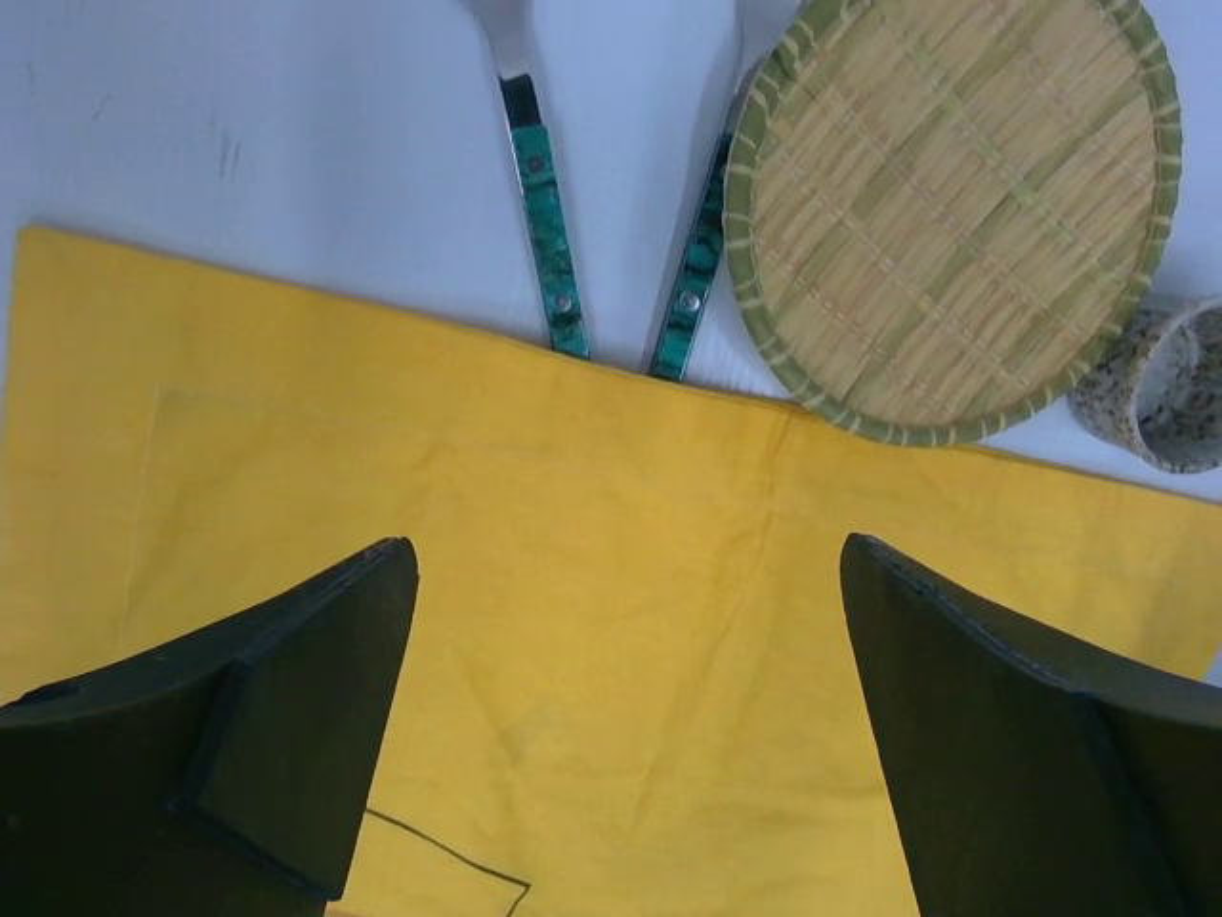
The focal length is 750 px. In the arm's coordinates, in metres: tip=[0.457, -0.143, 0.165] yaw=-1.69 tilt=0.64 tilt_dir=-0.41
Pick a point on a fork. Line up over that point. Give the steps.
Fork: pixel (531, 163)
Going straight down, the gripper lands at: (552, 419)
Error right in the image ~ -0.005 m
Error up in the image ~ 0.089 m
Image right, in the arm's axes = (cos(yaw), sin(yaw)) = (cos(-1.69), sin(-1.69)) = (-0.119, -0.993)
Image up, in the arm's axes = (-sin(yaw), cos(yaw)) = (0.993, -0.119)
Move = error right * image right + error up * image up = -0.005 * (-0.119, -0.993) + 0.089 * (0.993, -0.119) = (0.089, -0.006) m
Target = tip + move = (0.457, -0.143) + (0.089, -0.006) = (0.546, -0.149) m
Length of the move = sqrt(0.089**2 + (-0.006)**2) = 0.089 m
Lined up before the move (within 0.02 m)? 0.089 >= 0.02, so no
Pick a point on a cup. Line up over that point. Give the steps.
Cup: pixel (1165, 392)
Going straight down, the gripper lands at: (552, 419)
Error right in the image ~ 0.272 m
Error up in the image ~ -0.001 m
Image right, in the arm's axes = (cos(yaw), sin(yaw)) = (cos(-1.69), sin(-1.69)) = (-0.119, -0.993)
Image up, in the arm's axes = (-sin(yaw), cos(yaw)) = (0.993, -0.119)
Move = error right * image right + error up * image up = 0.272 * (-0.119, -0.993) + (-0.001) * (0.993, -0.119) = (-0.033, -0.270) m
Target = tip + move = (0.457, -0.143) + (-0.033, -0.270) = (0.424, -0.413) m
Length of the move = sqrt((-0.033)**2 + (-0.270)**2) = 0.272 m
Lined up before the move (within 0.02 m)? 0.272 >= 0.02, so no
